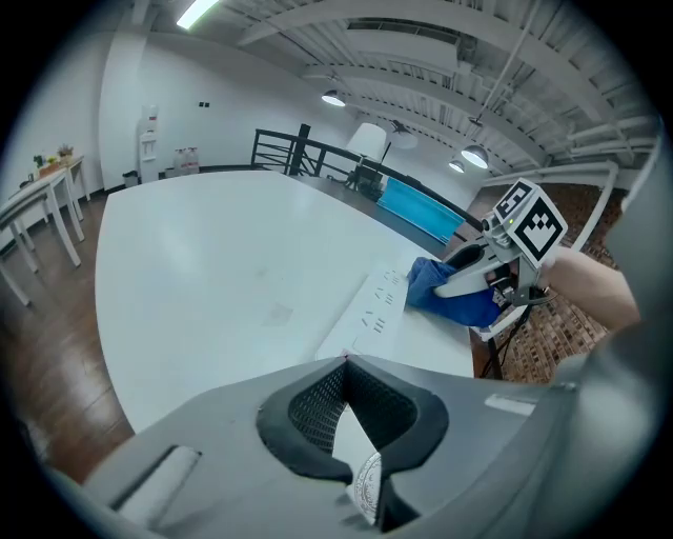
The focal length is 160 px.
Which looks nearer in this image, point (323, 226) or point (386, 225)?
point (323, 226)

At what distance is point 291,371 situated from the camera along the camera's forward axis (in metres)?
0.077

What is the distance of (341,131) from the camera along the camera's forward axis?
11.156ft

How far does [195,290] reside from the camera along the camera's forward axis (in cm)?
12.4

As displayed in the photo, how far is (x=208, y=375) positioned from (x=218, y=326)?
0.135 feet

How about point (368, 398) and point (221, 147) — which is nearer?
point (368, 398)

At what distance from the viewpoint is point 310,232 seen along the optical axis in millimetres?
287

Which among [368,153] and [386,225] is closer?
[386,225]

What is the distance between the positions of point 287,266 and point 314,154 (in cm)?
458.8

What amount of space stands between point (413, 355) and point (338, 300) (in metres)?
0.108

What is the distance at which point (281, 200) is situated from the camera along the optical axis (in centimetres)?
35.7

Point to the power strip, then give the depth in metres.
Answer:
(369, 314), 0.154 metres

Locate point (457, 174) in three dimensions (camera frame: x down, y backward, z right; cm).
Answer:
(-289.5, -366.6, 356.8)

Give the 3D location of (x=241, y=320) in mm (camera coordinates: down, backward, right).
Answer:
(45, -125, -88)

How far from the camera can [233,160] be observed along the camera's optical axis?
265.8 centimetres

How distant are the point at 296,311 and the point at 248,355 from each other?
0.061 m

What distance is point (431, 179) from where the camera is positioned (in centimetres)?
405.6

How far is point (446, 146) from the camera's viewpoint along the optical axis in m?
3.382
